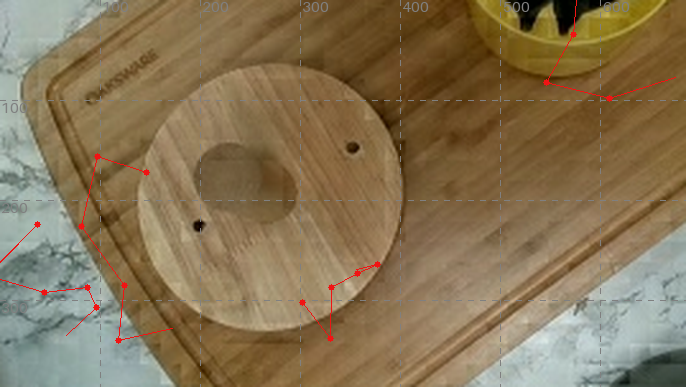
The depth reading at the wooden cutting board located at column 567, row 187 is 42.0 centimeters.
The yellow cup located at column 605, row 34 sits 37.0 centimeters from the camera.
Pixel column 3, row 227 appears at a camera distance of 49.1 centimeters.
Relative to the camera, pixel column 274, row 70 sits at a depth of 42.7 centimeters.
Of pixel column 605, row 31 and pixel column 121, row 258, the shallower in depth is pixel column 605, row 31.
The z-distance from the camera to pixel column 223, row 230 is 41.9 centimeters.
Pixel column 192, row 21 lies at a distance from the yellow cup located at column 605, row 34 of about 23.8 centimeters.
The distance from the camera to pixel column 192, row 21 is 46.8 centimeters.
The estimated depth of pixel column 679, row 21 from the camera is 41.9 centimeters.
